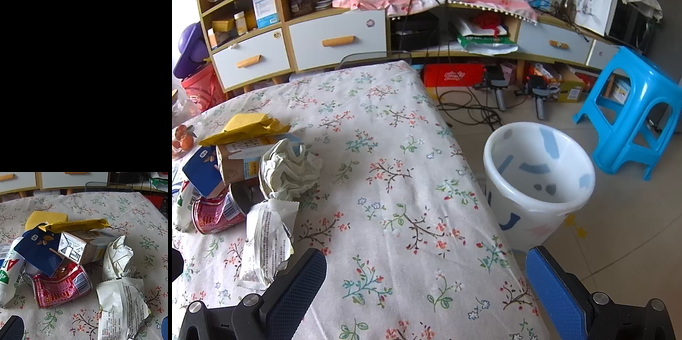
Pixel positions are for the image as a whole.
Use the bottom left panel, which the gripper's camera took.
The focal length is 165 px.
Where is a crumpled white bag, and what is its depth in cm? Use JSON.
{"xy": [118, 257], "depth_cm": 24.0}
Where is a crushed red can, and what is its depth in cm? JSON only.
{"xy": [61, 287], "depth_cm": 21.4}
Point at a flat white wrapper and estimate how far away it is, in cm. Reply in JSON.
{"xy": [121, 311], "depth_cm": 19.9}
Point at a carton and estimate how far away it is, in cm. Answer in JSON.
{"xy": [84, 247], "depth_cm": 21.1}
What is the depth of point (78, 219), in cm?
41.4
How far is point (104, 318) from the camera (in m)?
0.202
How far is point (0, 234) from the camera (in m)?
0.353
